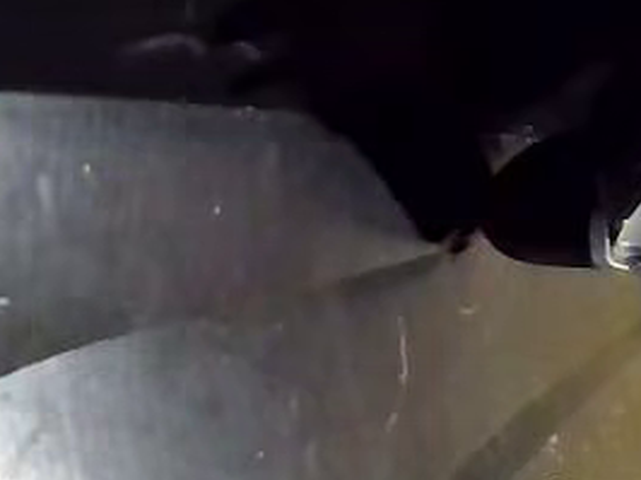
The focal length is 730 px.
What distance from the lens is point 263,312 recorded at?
99 mm

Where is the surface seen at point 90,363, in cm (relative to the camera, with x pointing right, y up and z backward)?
(-2.8, -1.5, -9.0)

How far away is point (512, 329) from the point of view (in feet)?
0.40

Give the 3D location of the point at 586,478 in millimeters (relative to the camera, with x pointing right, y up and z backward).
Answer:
(46, -42, -121)

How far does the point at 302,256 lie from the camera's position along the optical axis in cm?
12.3

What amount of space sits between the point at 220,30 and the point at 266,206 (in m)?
0.03

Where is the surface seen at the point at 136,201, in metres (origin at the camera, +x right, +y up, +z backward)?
(-0.029, 0.006, -0.115)

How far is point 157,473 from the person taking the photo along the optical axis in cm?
10.3

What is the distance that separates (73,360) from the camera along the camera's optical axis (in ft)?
0.29

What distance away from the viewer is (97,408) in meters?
0.09

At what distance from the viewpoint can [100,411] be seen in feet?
0.31

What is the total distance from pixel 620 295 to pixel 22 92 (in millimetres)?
116

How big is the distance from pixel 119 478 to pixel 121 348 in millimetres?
22

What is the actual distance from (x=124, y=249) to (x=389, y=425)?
0.05 m

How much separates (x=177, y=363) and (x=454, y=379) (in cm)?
4.5

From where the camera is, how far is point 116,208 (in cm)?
11.3

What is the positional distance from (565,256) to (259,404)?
0.05 meters

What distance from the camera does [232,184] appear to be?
0.12 meters
